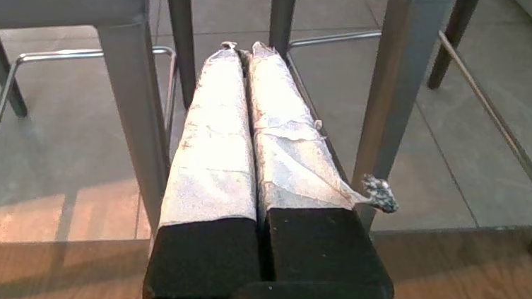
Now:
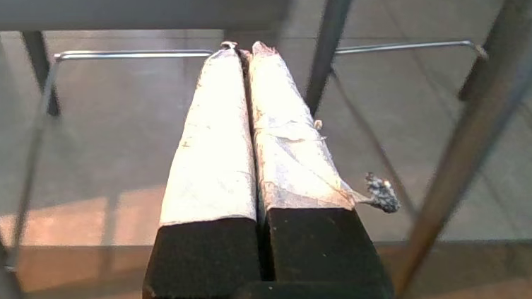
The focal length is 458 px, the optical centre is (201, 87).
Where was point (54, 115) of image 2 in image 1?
[22, 116]
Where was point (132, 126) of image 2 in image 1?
[96, 125]
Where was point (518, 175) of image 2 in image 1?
[481, 162]
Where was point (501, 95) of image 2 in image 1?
[394, 80]
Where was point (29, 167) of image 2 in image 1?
out of view
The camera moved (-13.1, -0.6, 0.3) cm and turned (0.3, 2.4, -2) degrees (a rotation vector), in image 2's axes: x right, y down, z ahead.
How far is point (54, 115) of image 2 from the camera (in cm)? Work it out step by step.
Same point in image 1: (22, 116)
Lens distortion: small
Without the rotation = (22, 116) rotated by (-0.3, -2.4, 2) degrees = (-2, 112)
Parallax in x = -2 − 54 = -56 px
Pixels from centre = -2 − 201 = -203 px
Depth = (focal length × move right − pixels from centre × move ahead) / parallax = (458 × (-13.1) − (-203) × 0.3) / (-56) = (-5999.8 − (-60.9)) / (-56) = -5938.9 / (-56) = 106.1 cm
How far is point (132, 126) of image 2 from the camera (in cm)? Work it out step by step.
Same point in image 1: (96, 125)
Lens distortion: small
Without the rotation = (96, 125) rotated by (-0.3, -2.4, 2) degrees = (74, 124)
Parallax in x = 74 − 132 = -58 px
Pixels from centre = 74 − 201 = -127 px
Depth = (focal length × move right − pixels from centre × move ahead) / parallax = (458 × (-13.1) − (-127) × 0.3) / (-58) = (-5999.8 − (-38.1)) / (-58) = -5961.7 / (-58) = 102.8 cm
